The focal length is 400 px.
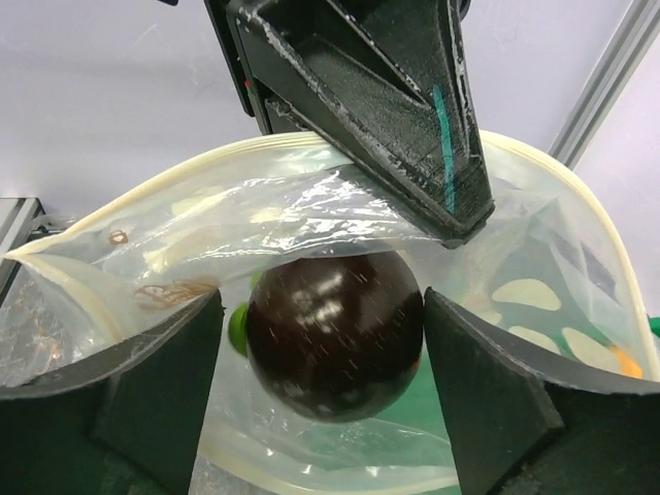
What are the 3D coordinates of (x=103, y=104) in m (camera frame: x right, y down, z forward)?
(-0.246, -0.158, 0.438)

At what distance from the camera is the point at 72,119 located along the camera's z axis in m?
0.44

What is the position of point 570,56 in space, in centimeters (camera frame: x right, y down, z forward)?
(29.4, -23.3, 48.3)

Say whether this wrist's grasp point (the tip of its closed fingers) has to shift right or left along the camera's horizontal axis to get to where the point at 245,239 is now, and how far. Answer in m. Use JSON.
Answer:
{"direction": "left", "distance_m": 0.022}

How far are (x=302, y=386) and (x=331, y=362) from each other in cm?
1.2

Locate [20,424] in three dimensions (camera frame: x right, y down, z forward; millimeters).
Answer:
(-40, 23, 52)

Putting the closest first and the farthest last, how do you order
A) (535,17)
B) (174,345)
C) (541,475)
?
(541,475) → (174,345) → (535,17)

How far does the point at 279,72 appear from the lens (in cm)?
11.2

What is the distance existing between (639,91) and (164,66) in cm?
55.8

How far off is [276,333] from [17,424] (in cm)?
7.6

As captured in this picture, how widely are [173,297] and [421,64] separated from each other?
10.2 cm

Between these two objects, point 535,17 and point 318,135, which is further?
point 535,17

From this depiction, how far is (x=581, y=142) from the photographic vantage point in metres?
0.56

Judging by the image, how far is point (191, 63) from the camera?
0.42 m

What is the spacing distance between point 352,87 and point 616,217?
0.56m

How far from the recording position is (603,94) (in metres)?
0.51

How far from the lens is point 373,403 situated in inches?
5.00

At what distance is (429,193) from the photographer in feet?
0.33

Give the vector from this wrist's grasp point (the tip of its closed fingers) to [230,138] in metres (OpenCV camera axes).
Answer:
(-0.116, -0.154, 0.339)

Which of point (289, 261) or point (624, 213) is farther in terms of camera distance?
point (624, 213)

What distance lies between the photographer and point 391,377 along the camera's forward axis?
0.412 feet

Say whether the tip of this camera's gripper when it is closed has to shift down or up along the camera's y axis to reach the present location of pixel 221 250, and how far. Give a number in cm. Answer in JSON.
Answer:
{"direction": "up", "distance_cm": 2.0}

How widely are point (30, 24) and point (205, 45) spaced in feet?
0.52

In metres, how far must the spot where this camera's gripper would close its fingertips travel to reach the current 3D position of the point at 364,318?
0.03

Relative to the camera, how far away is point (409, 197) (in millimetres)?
104

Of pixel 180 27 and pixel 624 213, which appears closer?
pixel 180 27

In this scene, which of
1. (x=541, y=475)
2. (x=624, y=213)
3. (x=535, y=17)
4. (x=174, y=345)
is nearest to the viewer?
(x=541, y=475)
